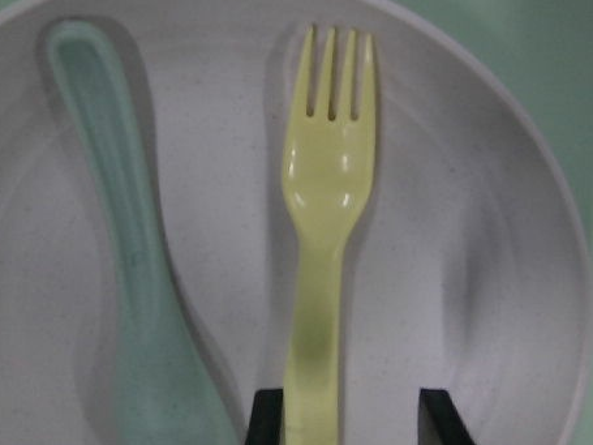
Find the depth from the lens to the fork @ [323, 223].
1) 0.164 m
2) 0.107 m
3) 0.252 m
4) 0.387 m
1)
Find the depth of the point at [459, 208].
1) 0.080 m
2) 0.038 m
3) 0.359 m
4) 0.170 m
4)
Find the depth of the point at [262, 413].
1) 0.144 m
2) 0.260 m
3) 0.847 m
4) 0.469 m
1)
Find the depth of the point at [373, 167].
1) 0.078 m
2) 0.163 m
2)
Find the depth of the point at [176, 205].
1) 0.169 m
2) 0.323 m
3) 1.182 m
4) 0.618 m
1)
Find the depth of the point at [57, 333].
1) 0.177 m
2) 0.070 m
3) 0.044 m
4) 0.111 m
1)
